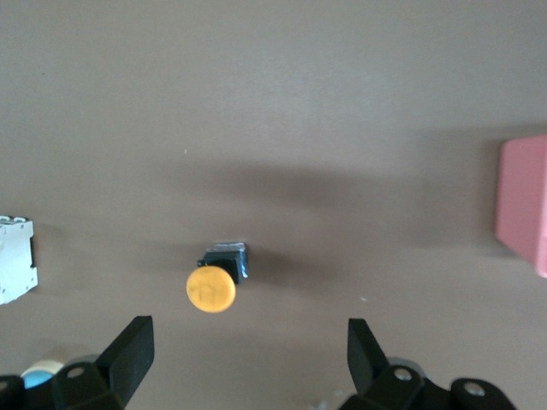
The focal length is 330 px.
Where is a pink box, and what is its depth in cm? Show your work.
Position in the image: (523, 202)
Edge pixels: (520, 138), (520, 255)
Size in pixels = 255 - 138 = 117 px
True size ≈ 9.6 cm
Depth = focal length · true size / size in pixels = 330 · 9.6 / 117 = 27.1 cm
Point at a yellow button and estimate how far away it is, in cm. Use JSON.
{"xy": [212, 286], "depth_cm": 25.8}
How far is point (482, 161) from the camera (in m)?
0.298
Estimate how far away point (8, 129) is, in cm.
32.6
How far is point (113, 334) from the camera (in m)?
0.365
